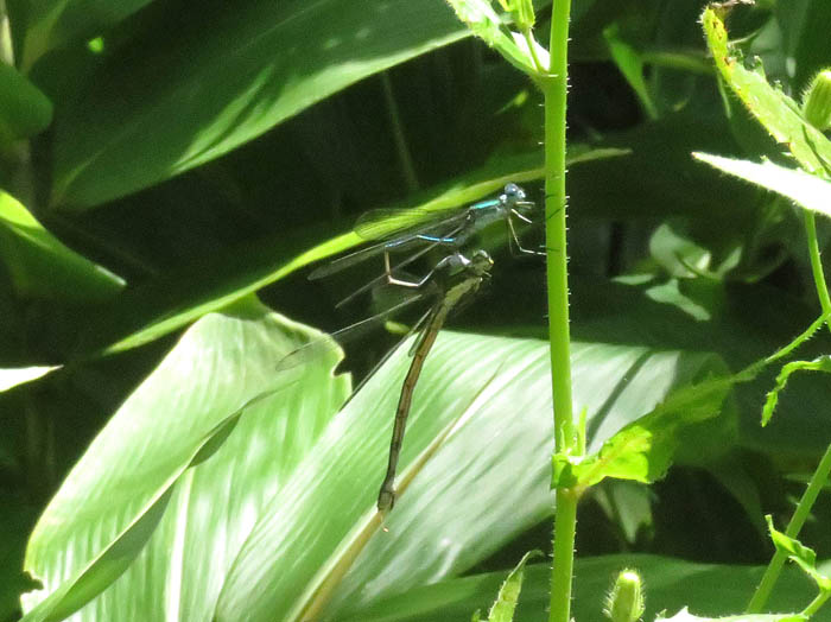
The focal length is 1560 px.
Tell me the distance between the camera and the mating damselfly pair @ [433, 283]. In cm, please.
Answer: about 24.9 cm
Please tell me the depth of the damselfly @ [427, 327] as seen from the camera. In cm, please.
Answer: about 24.5 cm
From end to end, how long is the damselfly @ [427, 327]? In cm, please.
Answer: about 4.2 cm
